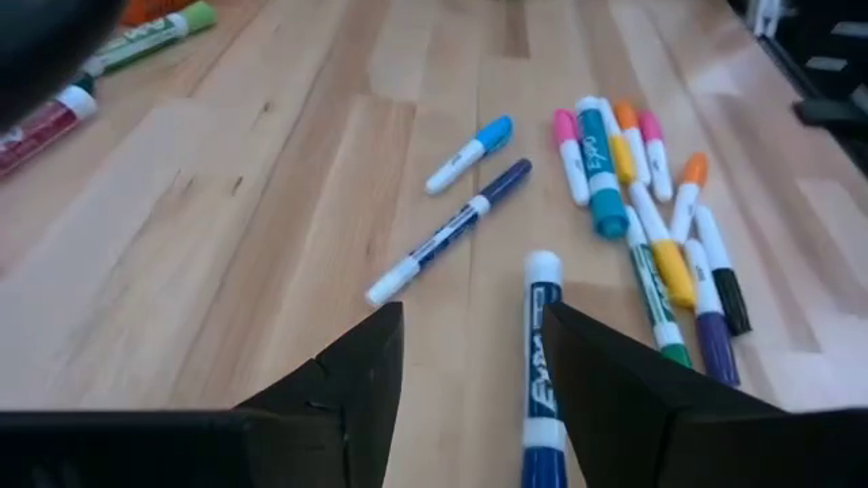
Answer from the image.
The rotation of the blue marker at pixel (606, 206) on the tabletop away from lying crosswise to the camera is 87 degrees.
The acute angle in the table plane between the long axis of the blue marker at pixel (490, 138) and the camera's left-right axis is 48 degrees.
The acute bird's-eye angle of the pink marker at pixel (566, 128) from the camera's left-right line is 84 degrees.
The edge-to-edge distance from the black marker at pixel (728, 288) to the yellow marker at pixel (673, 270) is 1.3 cm.
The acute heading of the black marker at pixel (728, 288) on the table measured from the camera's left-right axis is 81 degrees.
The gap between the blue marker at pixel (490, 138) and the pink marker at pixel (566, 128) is 3.0 cm.
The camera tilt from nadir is 39 degrees.
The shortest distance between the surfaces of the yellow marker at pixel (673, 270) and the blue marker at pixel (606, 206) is 1.1 cm.
